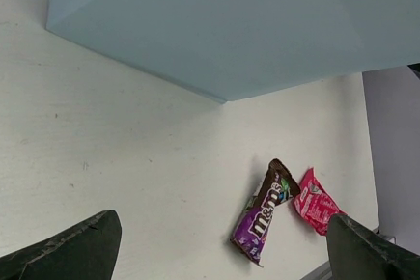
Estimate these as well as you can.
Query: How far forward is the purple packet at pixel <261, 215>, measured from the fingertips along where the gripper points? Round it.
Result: Roughly 17 centimeters.
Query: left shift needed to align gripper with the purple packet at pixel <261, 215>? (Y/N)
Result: N.
